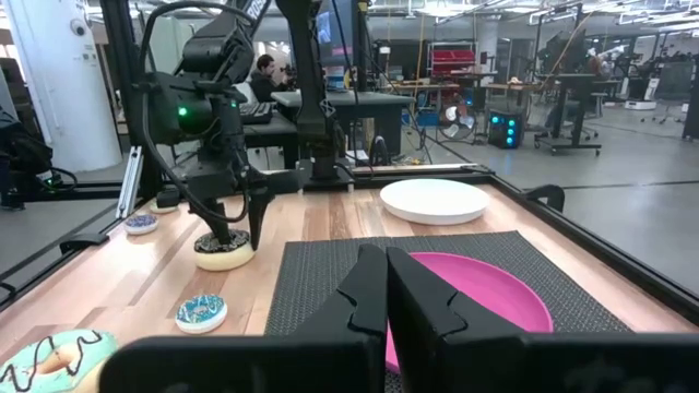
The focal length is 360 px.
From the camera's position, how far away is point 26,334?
351 millimetres

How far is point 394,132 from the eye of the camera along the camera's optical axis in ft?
5.850

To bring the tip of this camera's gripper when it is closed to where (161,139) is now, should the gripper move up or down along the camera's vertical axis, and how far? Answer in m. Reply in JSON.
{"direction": "up", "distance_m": 0.082}

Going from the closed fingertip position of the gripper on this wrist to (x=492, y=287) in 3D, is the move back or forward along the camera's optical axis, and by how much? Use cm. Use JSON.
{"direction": "forward", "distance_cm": 28.1}

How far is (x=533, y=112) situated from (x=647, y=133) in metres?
1.563

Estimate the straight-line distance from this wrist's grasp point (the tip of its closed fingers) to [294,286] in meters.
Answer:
0.334

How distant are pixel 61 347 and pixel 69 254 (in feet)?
0.874

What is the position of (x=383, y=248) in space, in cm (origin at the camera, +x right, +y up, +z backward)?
(4.6, -6.9, -50.6)

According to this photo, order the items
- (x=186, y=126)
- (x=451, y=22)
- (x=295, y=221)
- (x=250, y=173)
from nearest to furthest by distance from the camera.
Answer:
(x=186, y=126), (x=250, y=173), (x=295, y=221), (x=451, y=22)

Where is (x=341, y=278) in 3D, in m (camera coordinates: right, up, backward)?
(-0.012, -0.097, -0.436)

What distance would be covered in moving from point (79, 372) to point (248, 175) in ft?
0.840

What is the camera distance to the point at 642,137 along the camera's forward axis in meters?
4.261

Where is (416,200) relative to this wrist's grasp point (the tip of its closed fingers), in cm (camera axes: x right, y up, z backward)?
(10.7, 1.7, -53.6)

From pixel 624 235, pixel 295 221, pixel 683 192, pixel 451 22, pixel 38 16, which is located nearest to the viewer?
pixel 295 221

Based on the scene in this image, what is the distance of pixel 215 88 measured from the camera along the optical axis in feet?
1.371

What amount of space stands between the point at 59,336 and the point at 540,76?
14.222 ft

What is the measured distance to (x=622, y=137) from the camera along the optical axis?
4347 millimetres

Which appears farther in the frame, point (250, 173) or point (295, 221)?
point (295, 221)

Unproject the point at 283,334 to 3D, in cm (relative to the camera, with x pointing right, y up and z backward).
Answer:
(-6.6, -13.2, -34.6)

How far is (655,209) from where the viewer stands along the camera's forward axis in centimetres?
256.5

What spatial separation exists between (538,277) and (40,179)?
0.933 metres

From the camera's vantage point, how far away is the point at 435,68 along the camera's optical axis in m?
3.573

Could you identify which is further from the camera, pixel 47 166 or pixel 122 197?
pixel 47 166

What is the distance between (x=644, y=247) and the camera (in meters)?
2.052

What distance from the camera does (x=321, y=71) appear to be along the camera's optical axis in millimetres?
672

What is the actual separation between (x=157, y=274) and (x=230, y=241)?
0.098 metres

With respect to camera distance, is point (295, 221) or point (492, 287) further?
point (295, 221)
